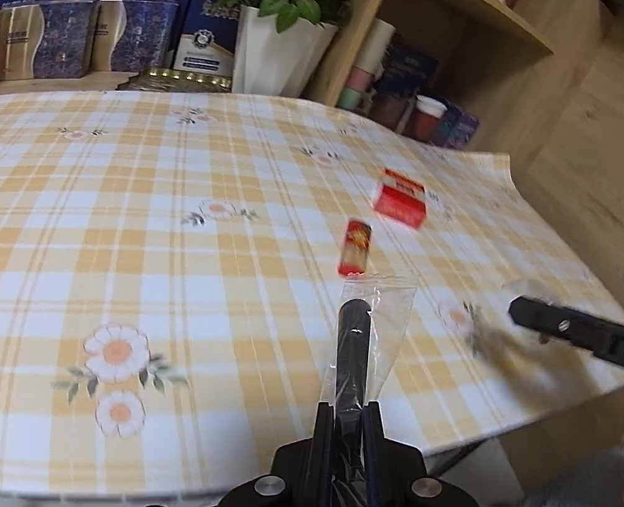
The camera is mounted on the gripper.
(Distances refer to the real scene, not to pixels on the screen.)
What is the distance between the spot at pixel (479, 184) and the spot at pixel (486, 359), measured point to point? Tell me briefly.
Roughly 0.503 meters in a straight line.
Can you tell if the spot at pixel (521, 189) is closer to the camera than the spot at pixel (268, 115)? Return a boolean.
False
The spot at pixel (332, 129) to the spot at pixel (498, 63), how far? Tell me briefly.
Best guess: 0.528 meters.
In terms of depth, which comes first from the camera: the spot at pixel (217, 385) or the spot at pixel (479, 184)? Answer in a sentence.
That would be the spot at pixel (217, 385).
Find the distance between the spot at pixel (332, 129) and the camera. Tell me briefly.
Roughly 0.617 meters.
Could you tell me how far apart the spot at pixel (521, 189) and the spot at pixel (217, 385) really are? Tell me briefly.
~0.907 meters
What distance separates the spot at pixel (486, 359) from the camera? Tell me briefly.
Roughly 0.284 meters.
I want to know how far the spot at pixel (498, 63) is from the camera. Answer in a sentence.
It's roughly 0.790 meters from the lens.
